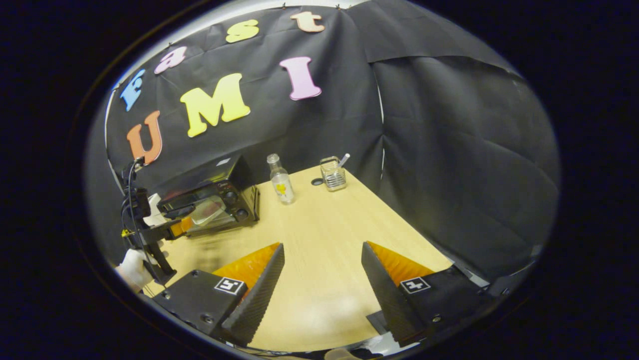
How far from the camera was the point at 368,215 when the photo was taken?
417 millimetres

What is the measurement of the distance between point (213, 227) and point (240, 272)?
0.477 meters

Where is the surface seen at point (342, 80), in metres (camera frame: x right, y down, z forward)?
(0.114, -0.609, 0.660)

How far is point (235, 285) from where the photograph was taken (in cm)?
6.3

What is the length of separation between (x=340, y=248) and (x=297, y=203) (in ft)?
0.799

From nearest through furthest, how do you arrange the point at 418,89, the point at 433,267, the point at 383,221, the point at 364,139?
the point at 433,267, the point at 383,221, the point at 418,89, the point at 364,139

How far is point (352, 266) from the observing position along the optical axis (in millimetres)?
293

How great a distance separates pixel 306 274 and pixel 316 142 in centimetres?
67.2

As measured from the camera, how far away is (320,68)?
1.978ft

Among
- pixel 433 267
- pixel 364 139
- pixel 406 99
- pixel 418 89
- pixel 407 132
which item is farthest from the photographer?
pixel 364 139

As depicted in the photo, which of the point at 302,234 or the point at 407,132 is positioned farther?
the point at 407,132

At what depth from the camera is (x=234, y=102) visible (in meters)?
0.581

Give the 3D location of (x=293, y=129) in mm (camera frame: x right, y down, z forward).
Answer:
(-128, -297, 723)

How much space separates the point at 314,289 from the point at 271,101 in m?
0.809

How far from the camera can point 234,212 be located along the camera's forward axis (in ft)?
1.363

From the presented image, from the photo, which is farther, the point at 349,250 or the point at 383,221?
the point at 383,221

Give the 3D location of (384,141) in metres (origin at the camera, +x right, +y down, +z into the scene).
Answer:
(0.380, -0.285, 0.867)

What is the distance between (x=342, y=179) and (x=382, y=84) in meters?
0.667

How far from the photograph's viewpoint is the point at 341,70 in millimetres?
628

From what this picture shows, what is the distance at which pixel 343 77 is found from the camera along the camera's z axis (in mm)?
651

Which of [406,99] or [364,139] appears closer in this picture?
[406,99]

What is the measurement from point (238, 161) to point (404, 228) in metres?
0.551

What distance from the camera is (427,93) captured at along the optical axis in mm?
465
